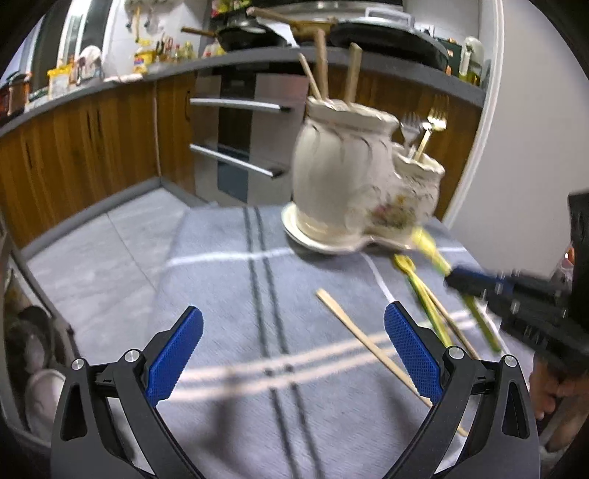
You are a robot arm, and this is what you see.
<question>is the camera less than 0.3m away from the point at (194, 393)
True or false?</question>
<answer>True</answer>
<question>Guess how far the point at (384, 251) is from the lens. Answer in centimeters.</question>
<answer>27.0cm</answer>
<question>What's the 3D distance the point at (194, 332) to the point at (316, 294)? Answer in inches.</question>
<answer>4.9in</answer>
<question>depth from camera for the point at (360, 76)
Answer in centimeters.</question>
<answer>42.2cm</answer>
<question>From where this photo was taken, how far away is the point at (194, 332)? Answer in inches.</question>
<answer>3.9in</answer>
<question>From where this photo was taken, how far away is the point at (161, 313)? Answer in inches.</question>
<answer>6.3in</answer>
